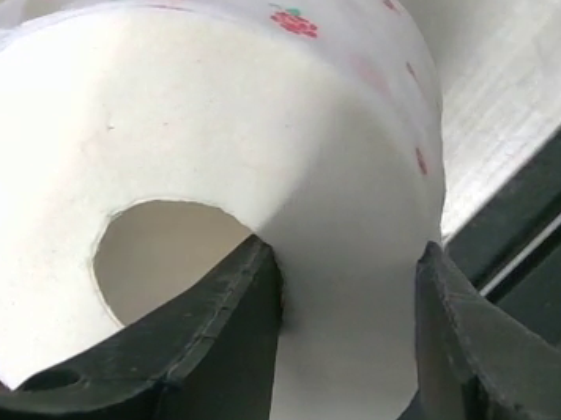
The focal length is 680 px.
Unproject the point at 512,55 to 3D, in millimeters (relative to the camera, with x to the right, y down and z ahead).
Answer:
(91, -61, 256)

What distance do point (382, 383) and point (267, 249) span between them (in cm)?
4.0

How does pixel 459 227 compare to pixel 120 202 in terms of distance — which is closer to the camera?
pixel 120 202

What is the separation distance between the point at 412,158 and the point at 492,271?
0.190 metres

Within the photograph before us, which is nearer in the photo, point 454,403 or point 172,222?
point 454,403

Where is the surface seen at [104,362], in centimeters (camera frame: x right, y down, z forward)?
(-2.0, 1.8, 8.5)

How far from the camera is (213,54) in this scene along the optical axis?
115 millimetres

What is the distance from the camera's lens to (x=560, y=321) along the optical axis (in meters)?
0.298

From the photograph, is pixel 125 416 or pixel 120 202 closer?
pixel 125 416

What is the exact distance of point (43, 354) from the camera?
15.5cm

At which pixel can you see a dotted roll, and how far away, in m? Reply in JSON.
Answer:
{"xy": [226, 120], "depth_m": 0.121}

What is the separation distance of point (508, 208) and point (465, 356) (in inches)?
8.53

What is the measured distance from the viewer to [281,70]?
11.6 centimetres

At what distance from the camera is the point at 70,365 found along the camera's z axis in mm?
85

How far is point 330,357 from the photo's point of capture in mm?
147

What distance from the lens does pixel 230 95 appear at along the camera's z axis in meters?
0.118

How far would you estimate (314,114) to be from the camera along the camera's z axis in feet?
0.394
